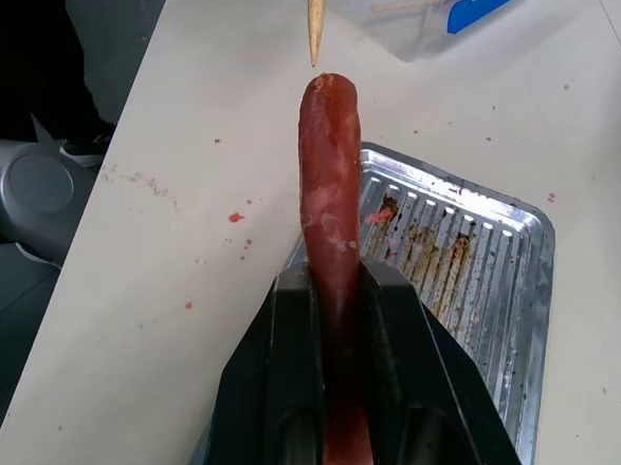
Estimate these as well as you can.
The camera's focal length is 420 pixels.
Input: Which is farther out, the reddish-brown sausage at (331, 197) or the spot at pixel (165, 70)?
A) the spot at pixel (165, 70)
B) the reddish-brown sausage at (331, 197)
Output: A)
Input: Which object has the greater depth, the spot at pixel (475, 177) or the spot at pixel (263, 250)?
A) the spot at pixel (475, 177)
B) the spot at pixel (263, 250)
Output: A)
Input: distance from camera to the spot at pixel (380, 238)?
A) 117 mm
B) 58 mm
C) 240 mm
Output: C)
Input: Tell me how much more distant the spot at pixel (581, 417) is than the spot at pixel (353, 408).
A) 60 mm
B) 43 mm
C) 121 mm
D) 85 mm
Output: C)
